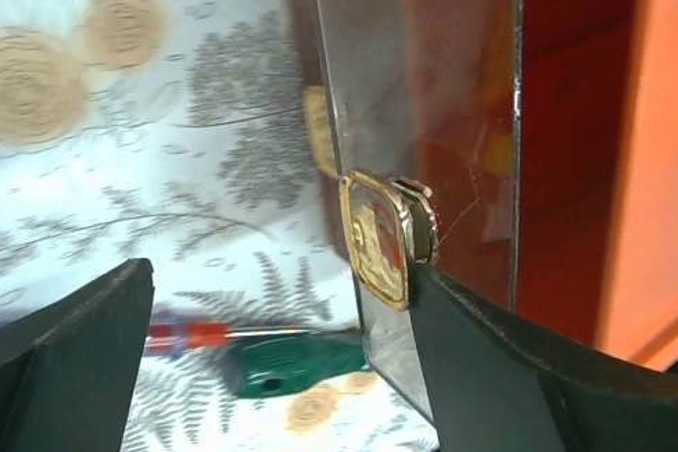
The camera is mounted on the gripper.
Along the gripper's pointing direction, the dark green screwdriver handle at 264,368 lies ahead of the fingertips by 25 millimetres.
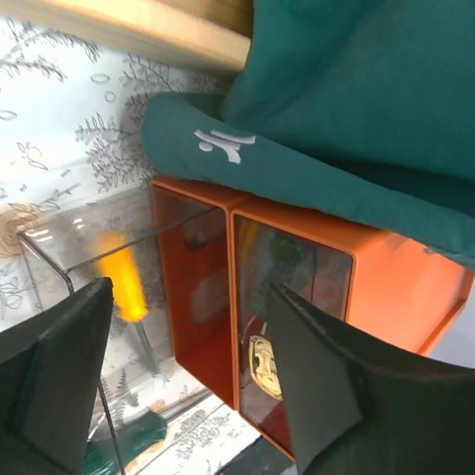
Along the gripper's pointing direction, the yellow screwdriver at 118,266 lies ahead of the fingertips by 52 millimetres.
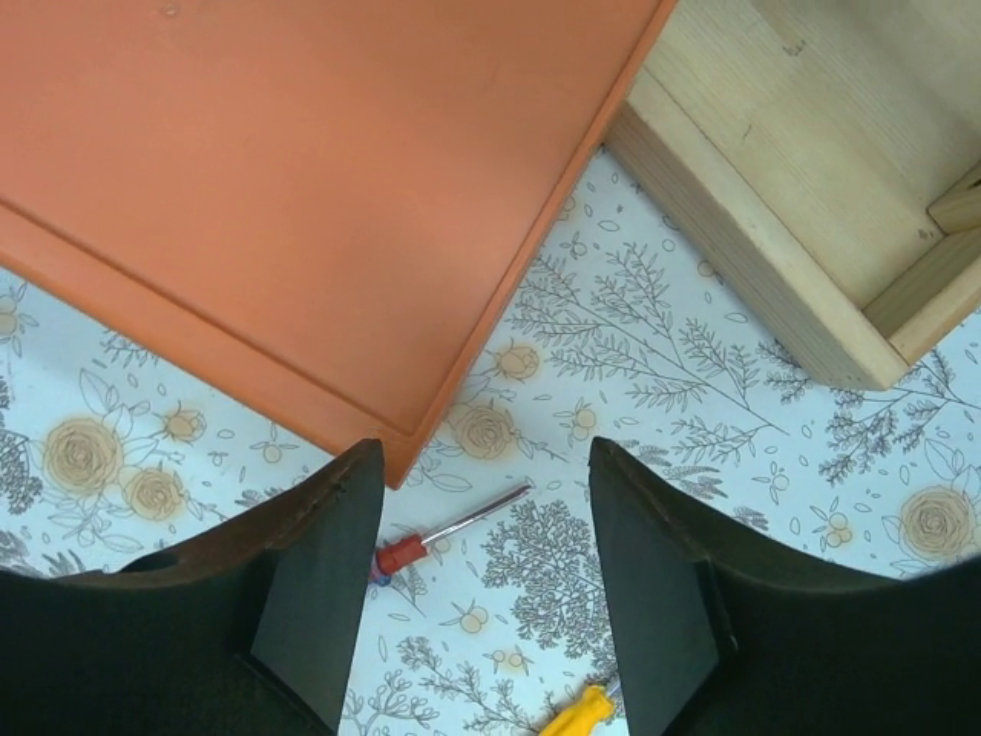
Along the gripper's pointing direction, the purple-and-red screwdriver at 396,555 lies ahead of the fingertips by 40 millimetres.
